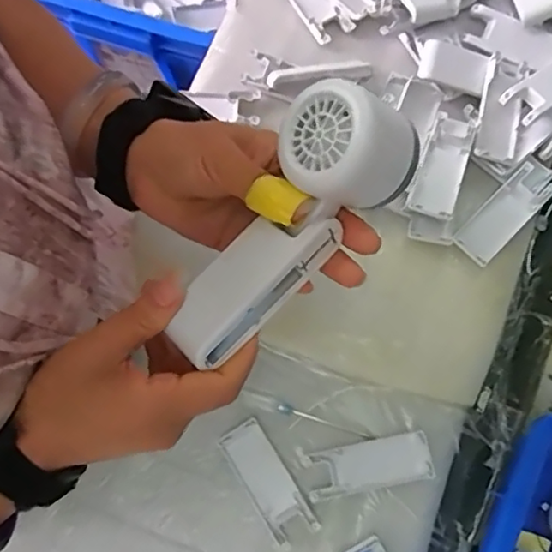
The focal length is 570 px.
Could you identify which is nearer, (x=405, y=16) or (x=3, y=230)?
(x=3, y=230)

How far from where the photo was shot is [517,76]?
1.777 feet

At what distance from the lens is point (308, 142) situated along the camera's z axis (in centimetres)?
28.7

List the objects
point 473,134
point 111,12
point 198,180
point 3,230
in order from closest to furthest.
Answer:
point 3,230, point 198,180, point 473,134, point 111,12

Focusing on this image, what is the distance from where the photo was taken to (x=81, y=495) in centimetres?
49.3

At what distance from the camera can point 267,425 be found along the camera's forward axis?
0.50 meters

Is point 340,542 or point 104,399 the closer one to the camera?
point 104,399

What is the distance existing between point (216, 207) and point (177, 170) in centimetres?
3.8

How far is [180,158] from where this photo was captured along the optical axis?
1.009ft

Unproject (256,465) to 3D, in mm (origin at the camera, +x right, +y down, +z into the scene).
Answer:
(-16, 161, 489)

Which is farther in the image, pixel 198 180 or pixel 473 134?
pixel 473 134

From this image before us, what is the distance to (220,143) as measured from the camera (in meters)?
0.31

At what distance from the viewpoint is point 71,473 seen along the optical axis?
0.31 metres

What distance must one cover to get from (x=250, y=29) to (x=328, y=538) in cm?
48.7

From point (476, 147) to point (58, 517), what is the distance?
49.1cm

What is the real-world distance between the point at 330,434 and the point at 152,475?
0.16 meters

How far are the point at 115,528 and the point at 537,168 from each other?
49.6 centimetres

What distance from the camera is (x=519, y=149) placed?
53.7cm

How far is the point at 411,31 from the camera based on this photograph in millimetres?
565

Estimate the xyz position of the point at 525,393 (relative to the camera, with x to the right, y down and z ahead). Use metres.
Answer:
(0.220, 0.103, 0.505)

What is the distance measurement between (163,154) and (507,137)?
359 millimetres

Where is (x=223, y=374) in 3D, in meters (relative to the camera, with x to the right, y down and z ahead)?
(-0.027, 0.050, 0.291)

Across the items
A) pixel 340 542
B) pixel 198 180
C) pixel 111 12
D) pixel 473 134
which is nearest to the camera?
pixel 198 180
